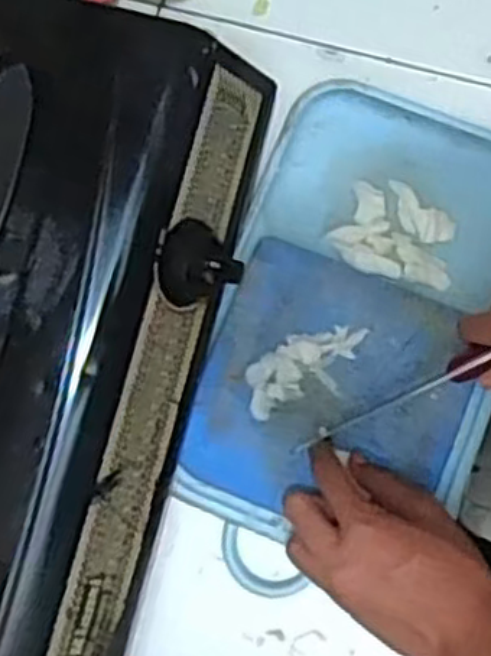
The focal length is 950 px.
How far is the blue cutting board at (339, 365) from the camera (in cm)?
62.9
